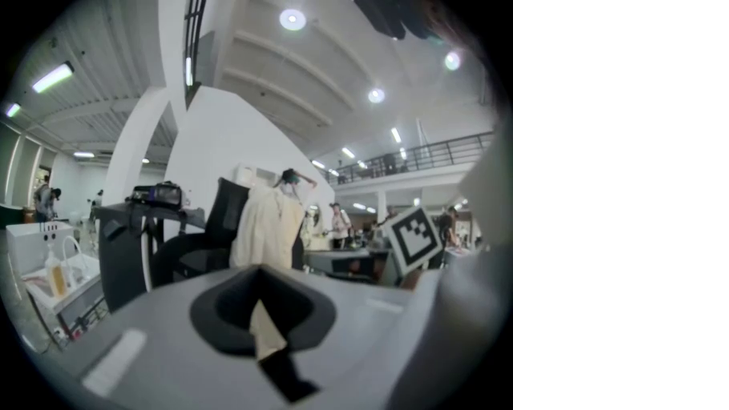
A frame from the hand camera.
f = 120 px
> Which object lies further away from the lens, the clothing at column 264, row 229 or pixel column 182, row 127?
pixel column 182, row 127
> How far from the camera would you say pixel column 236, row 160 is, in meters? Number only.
2.04
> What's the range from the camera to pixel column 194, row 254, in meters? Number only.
0.22
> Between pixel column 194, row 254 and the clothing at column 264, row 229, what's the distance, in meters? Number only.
0.16
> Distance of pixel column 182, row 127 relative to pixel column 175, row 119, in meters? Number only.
0.35
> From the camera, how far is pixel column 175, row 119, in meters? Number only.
1.36
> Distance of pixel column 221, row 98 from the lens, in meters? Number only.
1.97
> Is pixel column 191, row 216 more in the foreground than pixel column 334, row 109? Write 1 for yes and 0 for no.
1
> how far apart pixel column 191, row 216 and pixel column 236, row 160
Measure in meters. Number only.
1.63
